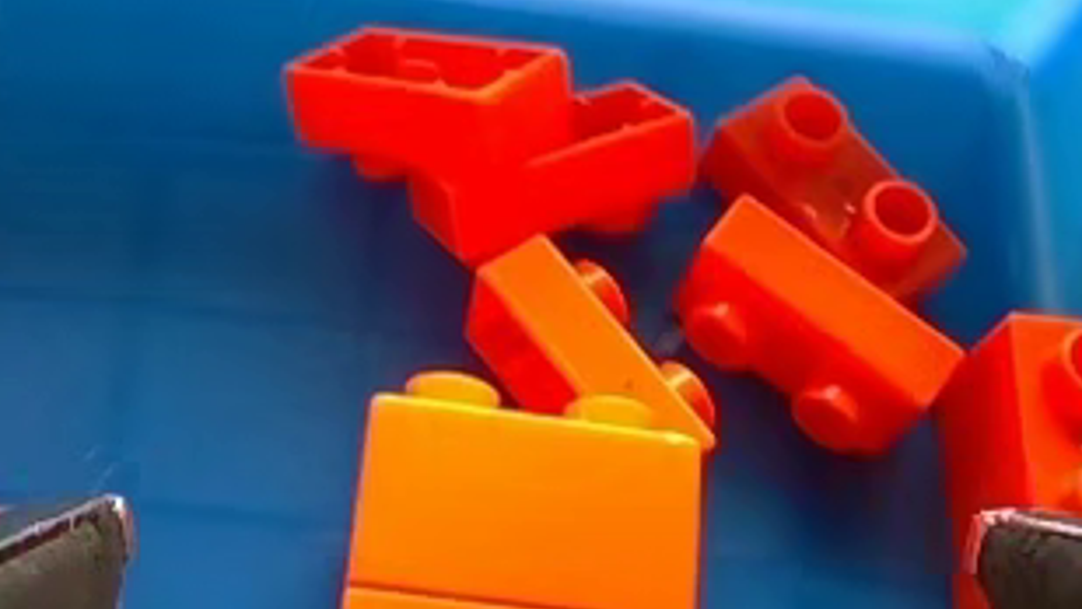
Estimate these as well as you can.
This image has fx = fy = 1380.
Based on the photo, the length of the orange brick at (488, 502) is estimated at 3.3 cm.
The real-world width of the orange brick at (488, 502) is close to 1.9 cm.
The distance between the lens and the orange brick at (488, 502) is 13.3 cm.
